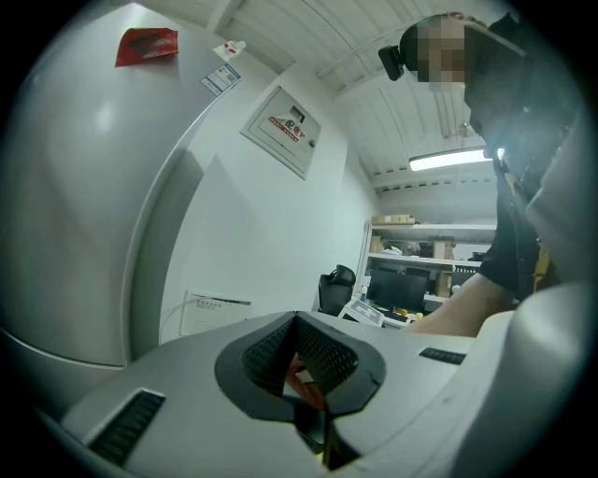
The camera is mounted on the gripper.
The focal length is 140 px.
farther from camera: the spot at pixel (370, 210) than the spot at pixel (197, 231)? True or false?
True.
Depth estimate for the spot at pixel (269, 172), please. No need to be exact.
About 0.7m.
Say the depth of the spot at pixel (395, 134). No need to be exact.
About 1.4m.
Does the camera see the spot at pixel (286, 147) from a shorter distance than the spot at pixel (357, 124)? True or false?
True.
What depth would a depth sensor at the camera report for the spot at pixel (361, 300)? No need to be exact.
About 1.5m.
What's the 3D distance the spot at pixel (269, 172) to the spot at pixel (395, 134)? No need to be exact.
About 1.9m.
